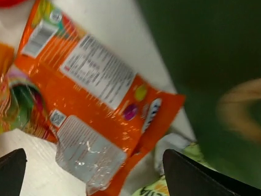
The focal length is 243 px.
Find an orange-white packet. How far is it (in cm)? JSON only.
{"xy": [97, 91], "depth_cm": 21.3}
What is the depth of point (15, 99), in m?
0.197
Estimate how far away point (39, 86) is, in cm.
20.1
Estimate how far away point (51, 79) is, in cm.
20.6
